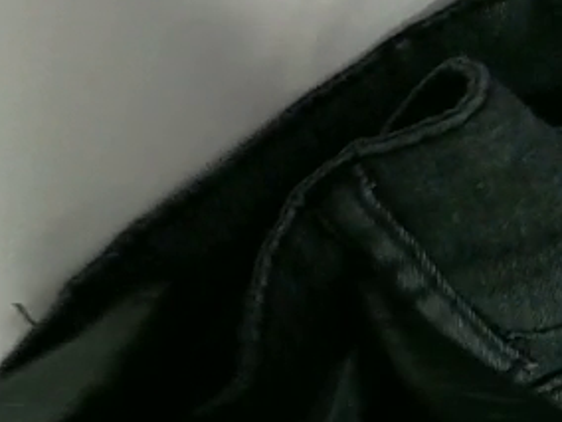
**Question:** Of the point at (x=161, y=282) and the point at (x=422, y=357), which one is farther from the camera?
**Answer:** The point at (x=161, y=282).

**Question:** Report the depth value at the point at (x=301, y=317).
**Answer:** 13.9cm.

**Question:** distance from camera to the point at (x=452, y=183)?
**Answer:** 13.9cm.

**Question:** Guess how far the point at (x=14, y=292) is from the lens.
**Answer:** 14.1cm.

